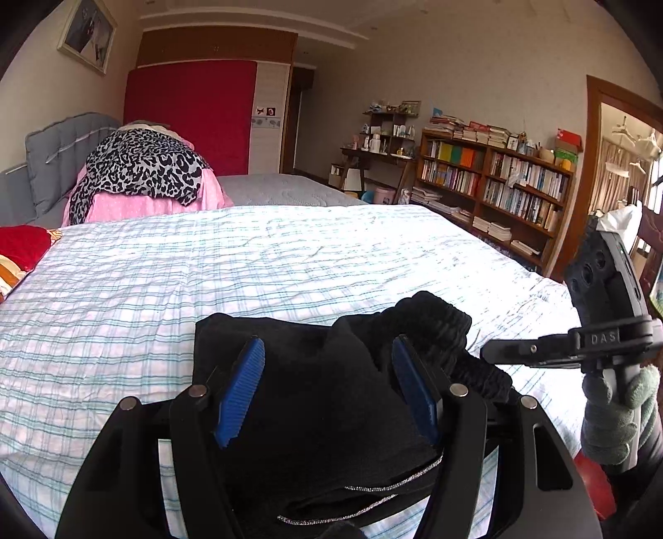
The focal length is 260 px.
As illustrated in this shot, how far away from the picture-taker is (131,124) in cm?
127.8

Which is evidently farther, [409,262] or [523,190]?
[523,190]

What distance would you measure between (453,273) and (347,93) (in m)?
4.247

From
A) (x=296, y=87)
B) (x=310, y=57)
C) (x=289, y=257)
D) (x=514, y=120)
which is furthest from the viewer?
(x=296, y=87)

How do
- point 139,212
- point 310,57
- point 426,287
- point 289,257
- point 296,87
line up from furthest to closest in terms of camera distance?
point 296,87 > point 310,57 > point 139,212 > point 289,257 > point 426,287

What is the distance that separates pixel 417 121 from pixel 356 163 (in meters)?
1.218

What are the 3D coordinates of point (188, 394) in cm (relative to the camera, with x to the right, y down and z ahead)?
(-4.7, 4.1, 6.9)

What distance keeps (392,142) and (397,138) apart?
0.275 feet

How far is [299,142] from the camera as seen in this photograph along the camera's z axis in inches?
200.33

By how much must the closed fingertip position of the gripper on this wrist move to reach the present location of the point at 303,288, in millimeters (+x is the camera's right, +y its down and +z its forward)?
(-39, -9, 284)

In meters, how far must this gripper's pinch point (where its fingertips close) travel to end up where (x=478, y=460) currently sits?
0.098

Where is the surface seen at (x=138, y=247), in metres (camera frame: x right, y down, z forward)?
(-0.425, -0.057, 0.454)

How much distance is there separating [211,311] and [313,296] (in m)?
0.156

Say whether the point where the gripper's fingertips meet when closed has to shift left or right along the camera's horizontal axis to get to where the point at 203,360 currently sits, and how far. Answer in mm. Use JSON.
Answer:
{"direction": "left", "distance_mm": 109}

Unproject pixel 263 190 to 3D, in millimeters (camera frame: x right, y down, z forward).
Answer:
(-502, -645, 1887)

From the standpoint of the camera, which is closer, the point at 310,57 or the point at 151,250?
the point at 151,250

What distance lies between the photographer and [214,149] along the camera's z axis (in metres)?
2.838

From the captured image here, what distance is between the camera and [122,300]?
0.984 ft

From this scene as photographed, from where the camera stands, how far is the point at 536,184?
4.642 feet

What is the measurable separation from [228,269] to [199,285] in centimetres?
7.7

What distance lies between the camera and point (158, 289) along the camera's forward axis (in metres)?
0.351

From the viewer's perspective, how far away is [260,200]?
1.613 meters

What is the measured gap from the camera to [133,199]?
74.6 cm

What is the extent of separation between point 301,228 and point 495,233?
193.9cm

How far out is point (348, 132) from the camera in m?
3.636

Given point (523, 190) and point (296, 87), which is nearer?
point (523, 190)

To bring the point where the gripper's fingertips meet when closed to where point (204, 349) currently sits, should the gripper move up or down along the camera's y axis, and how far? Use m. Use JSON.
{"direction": "down", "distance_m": 0.034}
